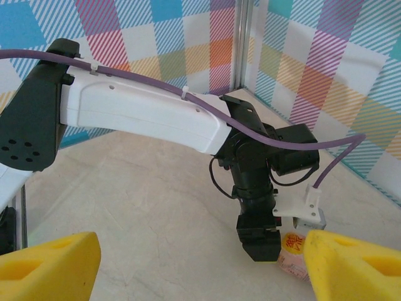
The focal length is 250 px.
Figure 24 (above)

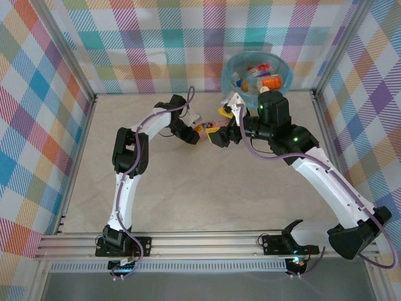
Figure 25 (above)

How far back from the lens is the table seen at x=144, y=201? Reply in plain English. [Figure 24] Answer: Looks like 0.548 m.
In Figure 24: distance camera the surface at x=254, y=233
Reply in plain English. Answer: It's roughly 0.374 m from the lens.
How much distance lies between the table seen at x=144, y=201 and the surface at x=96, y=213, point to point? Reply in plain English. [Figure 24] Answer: About 0.105 m, straight-line.
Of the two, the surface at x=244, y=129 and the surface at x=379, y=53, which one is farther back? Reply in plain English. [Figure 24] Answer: I think the surface at x=379, y=53.
